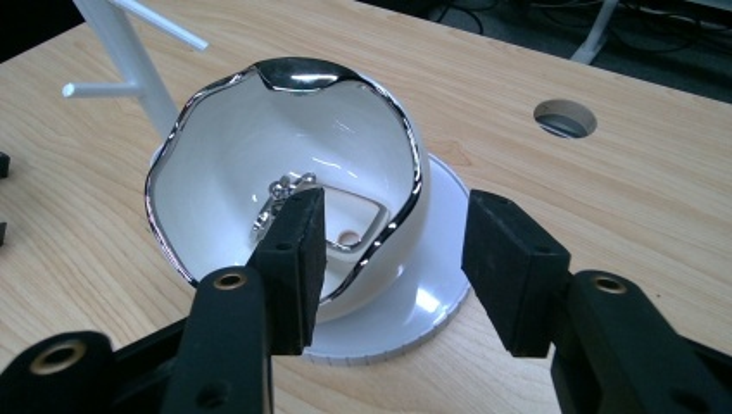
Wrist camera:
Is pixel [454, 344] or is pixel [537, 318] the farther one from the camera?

pixel [454, 344]

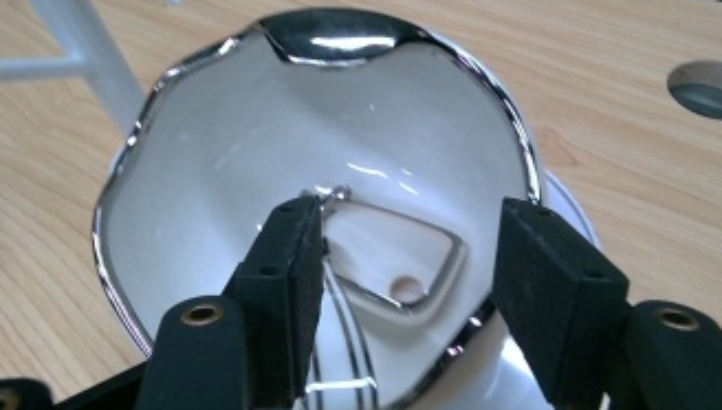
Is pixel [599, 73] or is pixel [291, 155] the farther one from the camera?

pixel [599, 73]

